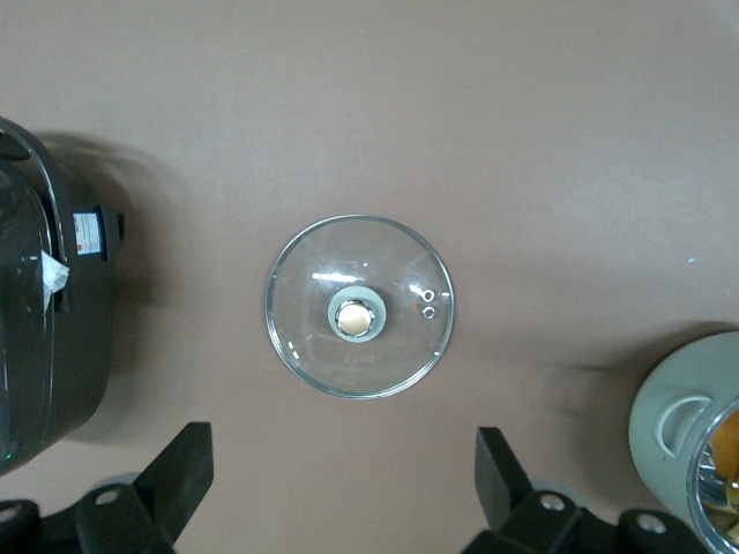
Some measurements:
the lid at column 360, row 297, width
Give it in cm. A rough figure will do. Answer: ~24 cm
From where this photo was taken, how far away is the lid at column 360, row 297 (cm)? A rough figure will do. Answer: ~54 cm
